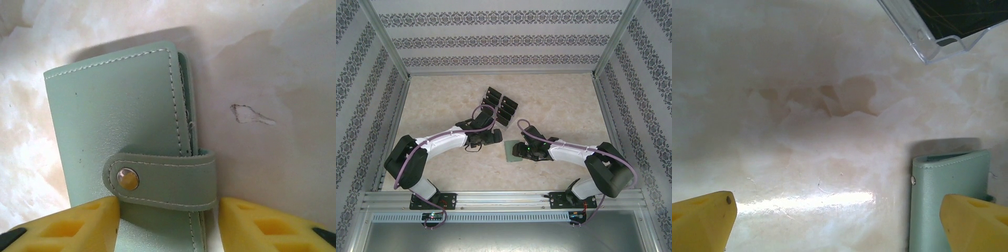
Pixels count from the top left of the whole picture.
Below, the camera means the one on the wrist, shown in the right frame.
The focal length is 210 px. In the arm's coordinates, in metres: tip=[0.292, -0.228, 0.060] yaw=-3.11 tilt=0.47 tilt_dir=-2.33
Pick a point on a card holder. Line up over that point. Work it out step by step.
Card holder: at (934, 201)
Spot straight below the gripper: (813, 169)
Error right in the picture: about 0.087 m
Error up in the picture: about -0.028 m
Picture right, in the arm's axes = (cos(yaw), sin(yaw)) = (cos(-3.11), sin(-3.11)) = (-1.000, -0.032)
Picture up, in the arm's axes = (-sin(yaw), cos(yaw)) = (0.032, -1.000)
Move = error right * picture right + error up * picture up = 0.087 * (-1.000, -0.032) + (-0.028) * (0.032, -1.000) = (-0.088, 0.025) m
Target = tip + move = (0.292, -0.228) + (-0.088, 0.025) = (0.204, -0.203) m
Distance to move = sqrt((-0.088)^2 + 0.025^2) = 0.091 m
Lined up already (within 0.02 m)? 0.091 >= 0.02, so no
